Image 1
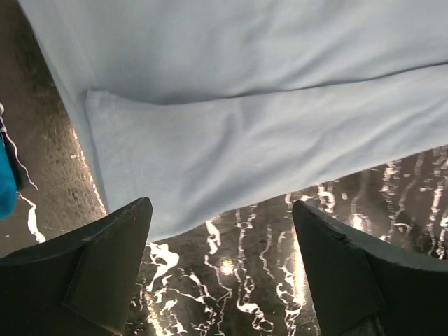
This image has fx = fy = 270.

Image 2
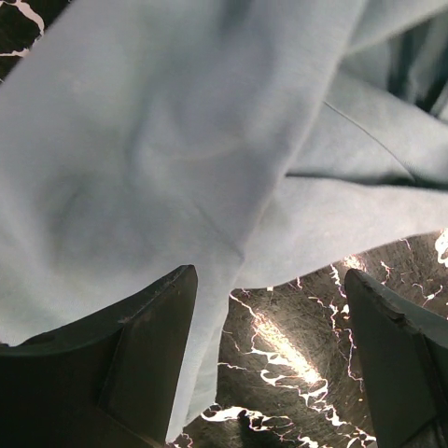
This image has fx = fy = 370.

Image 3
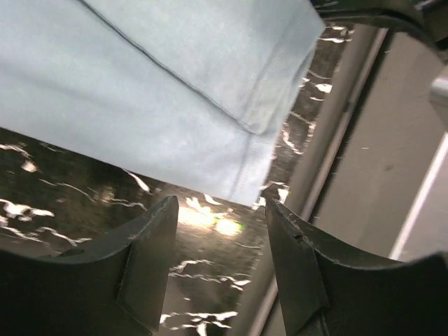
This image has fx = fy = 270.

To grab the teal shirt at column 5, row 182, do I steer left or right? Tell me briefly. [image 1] Pretty sure it's left.
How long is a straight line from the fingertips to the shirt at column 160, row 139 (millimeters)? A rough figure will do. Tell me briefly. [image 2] About 77 mm from the shirt at column 160, row 139.
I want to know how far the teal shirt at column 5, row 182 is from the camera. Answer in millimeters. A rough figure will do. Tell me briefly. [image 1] Somewhere near 188 mm.
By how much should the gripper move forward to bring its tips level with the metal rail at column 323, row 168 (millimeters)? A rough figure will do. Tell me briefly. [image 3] Close to 89 mm.
